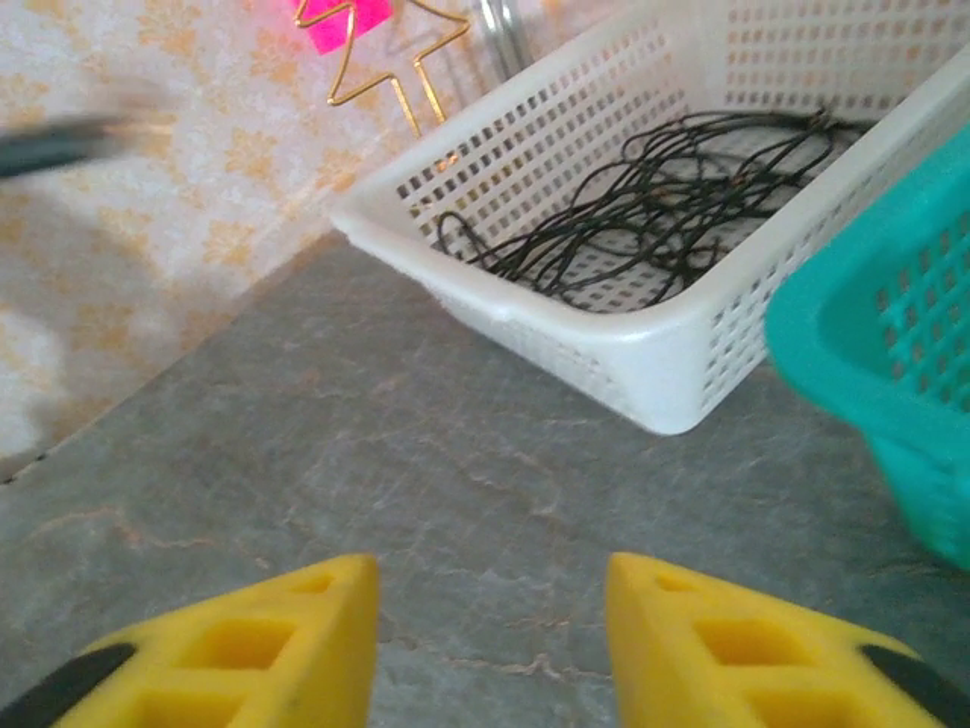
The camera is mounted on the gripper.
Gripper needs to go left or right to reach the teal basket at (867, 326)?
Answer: right
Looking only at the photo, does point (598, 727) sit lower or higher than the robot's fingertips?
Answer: lower
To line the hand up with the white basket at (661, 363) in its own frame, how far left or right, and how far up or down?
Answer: right: 6.0cm, then down: 2.1cm
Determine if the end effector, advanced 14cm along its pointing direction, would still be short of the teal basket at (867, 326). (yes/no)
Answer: no
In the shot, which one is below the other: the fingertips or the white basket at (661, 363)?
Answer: the fingertips
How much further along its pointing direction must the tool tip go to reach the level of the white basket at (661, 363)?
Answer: 12.0cm
